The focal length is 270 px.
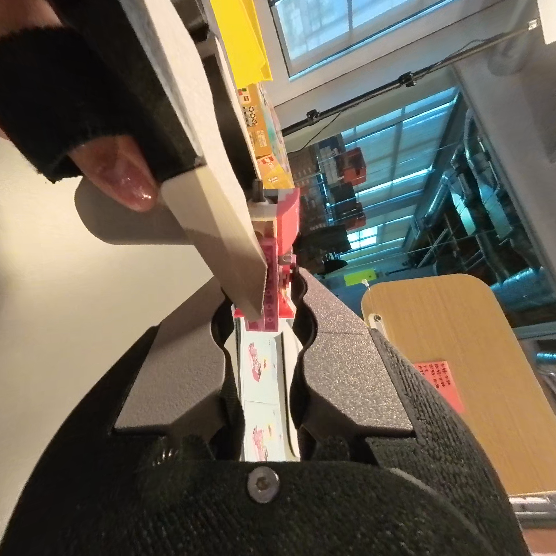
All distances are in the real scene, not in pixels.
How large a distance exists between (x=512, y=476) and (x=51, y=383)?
1.827ft

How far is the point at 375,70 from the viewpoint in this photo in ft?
10.66

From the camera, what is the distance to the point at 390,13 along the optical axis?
2.97 m

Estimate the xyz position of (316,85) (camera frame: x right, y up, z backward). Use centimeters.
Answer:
(44.0, 226.3, -342.4)

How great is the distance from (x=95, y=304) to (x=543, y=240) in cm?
332.9

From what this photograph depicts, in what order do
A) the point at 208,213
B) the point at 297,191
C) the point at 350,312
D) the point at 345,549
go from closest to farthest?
1. the point at 345,549
2. the point at 208,213
3. the point at 350,312
4. the point at 297,191

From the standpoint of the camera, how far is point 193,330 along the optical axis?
0.09 metres

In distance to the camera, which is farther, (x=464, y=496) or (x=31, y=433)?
(x=31, y=433)

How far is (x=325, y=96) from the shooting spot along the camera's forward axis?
3355 mm

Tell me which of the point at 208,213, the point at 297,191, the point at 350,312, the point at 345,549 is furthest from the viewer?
the point at 297,191

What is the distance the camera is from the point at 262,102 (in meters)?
0.52

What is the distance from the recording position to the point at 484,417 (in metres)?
0.42

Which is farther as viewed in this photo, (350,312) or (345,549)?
(350,312)

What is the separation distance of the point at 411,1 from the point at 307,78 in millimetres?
1123

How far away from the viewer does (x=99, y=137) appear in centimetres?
6.8

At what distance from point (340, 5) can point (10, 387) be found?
151.19 inches

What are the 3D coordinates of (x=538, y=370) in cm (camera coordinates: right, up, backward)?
(268.2, -97.3, -288.4)

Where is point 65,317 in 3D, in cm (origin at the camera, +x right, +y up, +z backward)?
(-10.7, -2.0, -13.1)

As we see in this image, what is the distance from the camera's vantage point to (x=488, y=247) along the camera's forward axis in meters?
4.11

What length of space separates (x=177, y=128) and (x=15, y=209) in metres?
0.12

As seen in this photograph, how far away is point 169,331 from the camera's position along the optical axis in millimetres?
89
